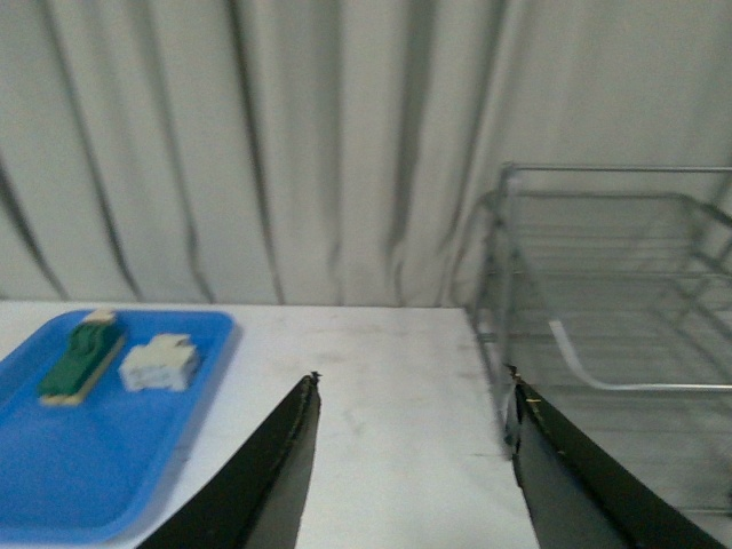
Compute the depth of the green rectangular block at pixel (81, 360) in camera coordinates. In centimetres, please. 55.6 centimetres
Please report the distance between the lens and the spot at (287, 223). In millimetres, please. 611 millimetres
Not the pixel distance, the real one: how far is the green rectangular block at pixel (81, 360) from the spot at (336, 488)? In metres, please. 0.358 metres
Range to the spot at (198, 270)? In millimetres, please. 664 millimetres
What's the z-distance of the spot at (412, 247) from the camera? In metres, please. 0.621 metres
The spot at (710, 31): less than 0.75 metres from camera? yes
